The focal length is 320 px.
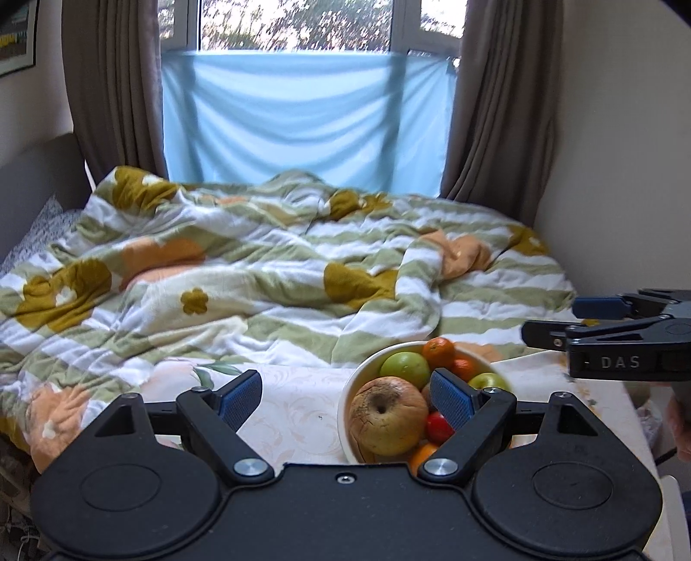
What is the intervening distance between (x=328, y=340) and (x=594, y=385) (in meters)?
0.470

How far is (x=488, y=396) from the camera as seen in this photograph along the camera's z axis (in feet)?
0.324

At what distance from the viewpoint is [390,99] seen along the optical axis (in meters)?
1.141

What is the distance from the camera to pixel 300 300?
0.690m

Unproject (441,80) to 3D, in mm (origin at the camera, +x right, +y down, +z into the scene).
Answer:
(399, -933, 1073)

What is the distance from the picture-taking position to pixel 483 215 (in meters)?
1.108

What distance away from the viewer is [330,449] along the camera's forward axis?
0.282 meters

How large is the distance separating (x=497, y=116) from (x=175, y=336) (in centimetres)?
129.5

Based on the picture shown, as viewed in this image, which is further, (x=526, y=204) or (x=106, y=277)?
(x=526, y=204)

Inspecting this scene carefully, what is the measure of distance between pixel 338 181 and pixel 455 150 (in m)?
0.530

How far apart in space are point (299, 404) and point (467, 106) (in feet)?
4.032

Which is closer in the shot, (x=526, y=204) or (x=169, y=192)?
(x=169, y=192)

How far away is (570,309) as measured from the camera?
2.342ft

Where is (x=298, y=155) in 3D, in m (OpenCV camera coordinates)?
(-0.209, -0.638, 1.284)

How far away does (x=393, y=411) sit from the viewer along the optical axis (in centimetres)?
24.7

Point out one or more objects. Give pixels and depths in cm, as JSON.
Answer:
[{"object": "cream bowl", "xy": [381, 356], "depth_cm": 33.0}, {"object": "mandarin", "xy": [438, 351], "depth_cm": 32.0}, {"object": "table", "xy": [293, 410], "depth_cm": 31.2}, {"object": "wrinkled brown apple", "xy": [386, 414], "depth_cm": 24.8}]

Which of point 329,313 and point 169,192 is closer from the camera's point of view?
point 329,313

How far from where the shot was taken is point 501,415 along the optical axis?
0.081 m
